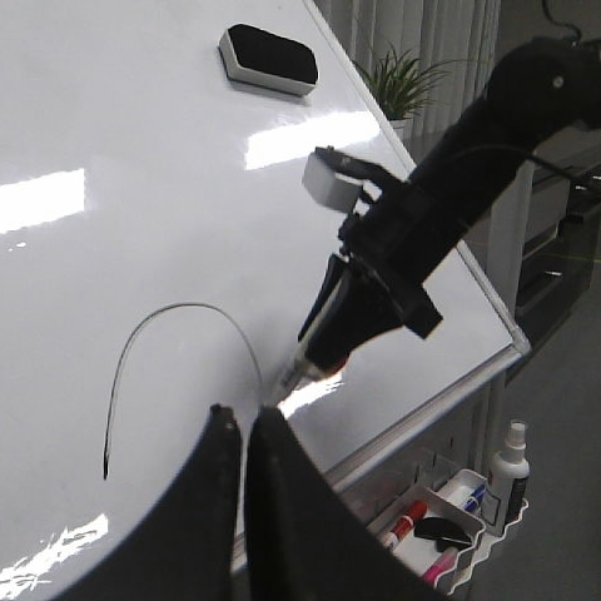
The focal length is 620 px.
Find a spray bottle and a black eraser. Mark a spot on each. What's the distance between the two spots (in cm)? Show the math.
Spray bottle: at (507, 470), depth ~ 68.1 cm
Black eraser: at (269, 56), depth ~ 65.6 cm
Offset in the image plane ~ 51.5 cm
Depth offset = 68.1 - 65.6 = 2.5 cm
Distance = sqrt(offset in the image plane**2 + depth offset**2) = sqrt(51.5**2 + 2.5**2) = 51.6 cm
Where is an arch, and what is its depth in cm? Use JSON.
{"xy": [185, 304], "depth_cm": 48.6}
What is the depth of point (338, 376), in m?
0.540
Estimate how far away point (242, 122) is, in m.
0.621
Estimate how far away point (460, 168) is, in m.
0.406
